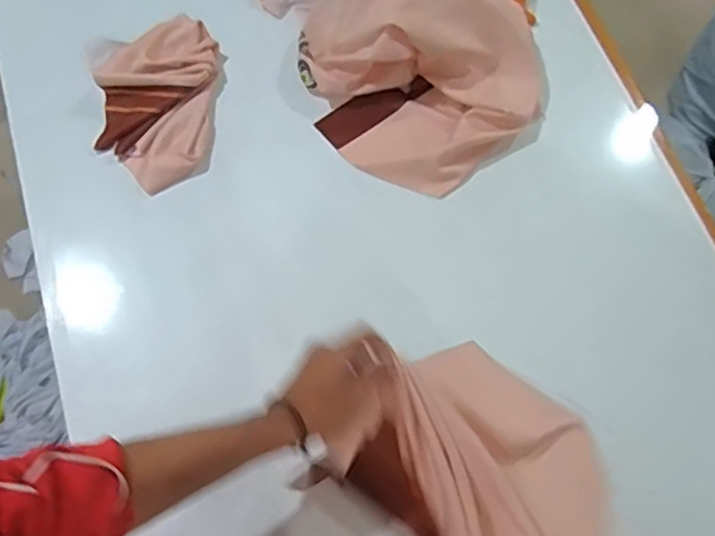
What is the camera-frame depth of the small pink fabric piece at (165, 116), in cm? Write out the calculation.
Edges: (157, 24), (156, 195)
Physical span across the line of sight: about 21.3 cm
Apparent span = sqrt((157 - 156)^2 + (195 - 24)^2) = 171 px
Focal length: about 600 px
Distance from the camera = focal length * physical span / apparent span = 600 * 21.3 / 171 = 74.7 cm
